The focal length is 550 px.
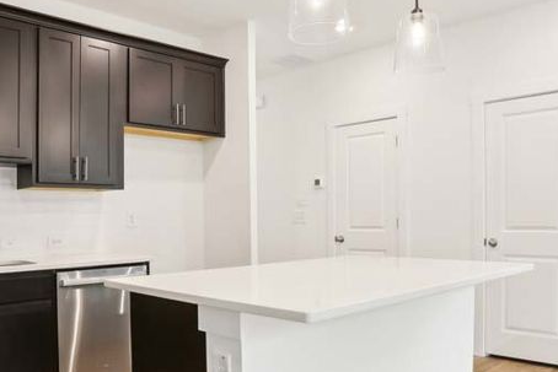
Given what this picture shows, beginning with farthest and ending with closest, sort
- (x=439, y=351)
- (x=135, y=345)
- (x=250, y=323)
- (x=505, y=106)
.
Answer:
(x=505, y=106) → (x=439, y=351) → (x=135, y=345) → (x=250, y=323)

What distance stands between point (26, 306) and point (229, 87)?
2320 mm

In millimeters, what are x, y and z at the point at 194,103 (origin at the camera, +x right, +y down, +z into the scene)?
(-660, -634, 4349)

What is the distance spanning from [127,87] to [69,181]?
0.81 metres

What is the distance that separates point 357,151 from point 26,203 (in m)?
2.80

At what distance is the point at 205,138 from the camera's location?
4.57 meters

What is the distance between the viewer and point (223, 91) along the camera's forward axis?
14.9ft

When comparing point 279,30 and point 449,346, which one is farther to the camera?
point 279,30

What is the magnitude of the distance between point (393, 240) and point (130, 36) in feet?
8.77

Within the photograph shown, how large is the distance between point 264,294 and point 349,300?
29 cm

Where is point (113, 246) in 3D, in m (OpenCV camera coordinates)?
(-1.26, 0.46, 4.14)

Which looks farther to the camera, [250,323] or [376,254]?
[376,254]

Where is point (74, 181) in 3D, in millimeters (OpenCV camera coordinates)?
(-1348, -25, 3621)

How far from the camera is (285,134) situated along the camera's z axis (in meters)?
5.74

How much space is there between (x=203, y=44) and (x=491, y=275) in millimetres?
3332

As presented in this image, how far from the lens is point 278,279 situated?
7.00 feet

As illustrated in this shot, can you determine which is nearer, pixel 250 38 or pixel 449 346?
pixel 449 346

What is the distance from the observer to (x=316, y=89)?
546 cm

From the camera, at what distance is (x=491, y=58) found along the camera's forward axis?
4265mm

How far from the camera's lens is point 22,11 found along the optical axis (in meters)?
3.42

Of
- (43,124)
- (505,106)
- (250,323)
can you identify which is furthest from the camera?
(505,106)

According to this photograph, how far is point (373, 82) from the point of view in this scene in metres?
4.98

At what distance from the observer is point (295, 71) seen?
5665 millimetres
